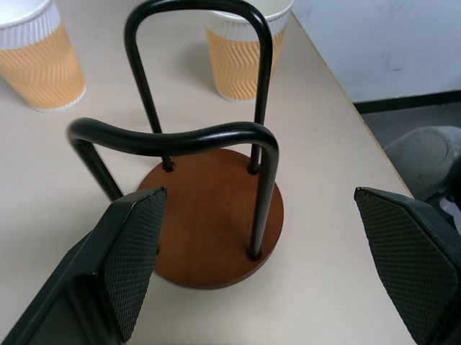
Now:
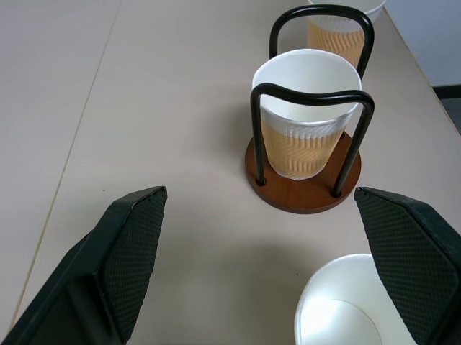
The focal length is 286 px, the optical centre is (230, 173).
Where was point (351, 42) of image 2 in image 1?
[257, 53]
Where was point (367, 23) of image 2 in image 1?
[261, 22]
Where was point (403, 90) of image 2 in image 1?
[325, 109]
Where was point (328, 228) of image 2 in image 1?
[247, 305]
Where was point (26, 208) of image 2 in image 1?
out of view
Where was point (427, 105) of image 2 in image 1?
[353, 125]
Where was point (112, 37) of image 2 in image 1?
out of view
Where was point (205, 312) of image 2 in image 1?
out of view
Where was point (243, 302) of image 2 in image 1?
out of view
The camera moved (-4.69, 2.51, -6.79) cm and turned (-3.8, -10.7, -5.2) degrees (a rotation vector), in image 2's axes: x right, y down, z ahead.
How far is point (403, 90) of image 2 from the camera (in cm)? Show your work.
In image 1: (325, 109)
Lens distortion: small
Corrected for the turn = (325, 109) rotated by (3.8, 10.7, 5.2) degrees = (398, 95)
Disparity in x = 398 - 403 = -5 px, too small to triangulate
Estimated depth: about 31.0 cm
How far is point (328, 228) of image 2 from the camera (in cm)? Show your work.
In image 1: (247, 305)
Lens distortion: small
Corrected for the turn = (247, 305) rotated by (3.8, 10.7, 5.2) degrees = (289, 289)
Disparity in y = 289 - 228 = 61 px
Pixels from centre = 289 - 173 = 116 px
Depth = (focal length * move down - pixels from centre * move ahead) / disparity = (286 * 2.51 - 116 * (-6.79)) / 61 = (717.86 - (-787.64)) / 61 = 1505.5 / 61 = 24.7 cm
